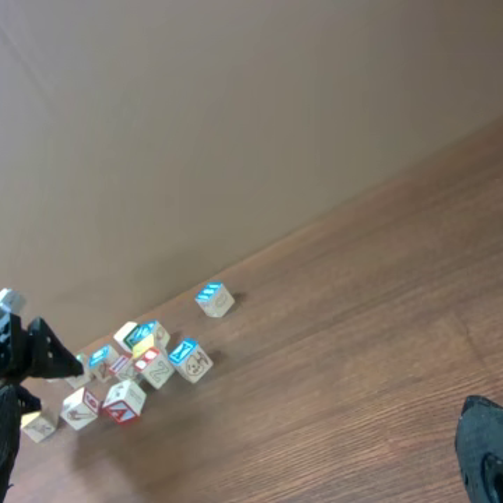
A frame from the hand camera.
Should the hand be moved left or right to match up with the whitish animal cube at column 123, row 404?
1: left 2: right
1

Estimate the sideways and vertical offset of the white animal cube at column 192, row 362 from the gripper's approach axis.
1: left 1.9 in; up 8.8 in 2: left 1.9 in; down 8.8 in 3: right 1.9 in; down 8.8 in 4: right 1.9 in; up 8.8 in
2

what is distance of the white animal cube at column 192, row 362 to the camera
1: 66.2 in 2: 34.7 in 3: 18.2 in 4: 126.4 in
3

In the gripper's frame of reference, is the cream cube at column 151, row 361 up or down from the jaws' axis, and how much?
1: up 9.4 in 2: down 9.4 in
2

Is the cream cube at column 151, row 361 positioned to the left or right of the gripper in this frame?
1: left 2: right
1

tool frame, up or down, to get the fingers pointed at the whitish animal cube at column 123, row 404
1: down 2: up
1

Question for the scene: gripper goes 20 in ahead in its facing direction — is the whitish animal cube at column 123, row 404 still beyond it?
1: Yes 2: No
2

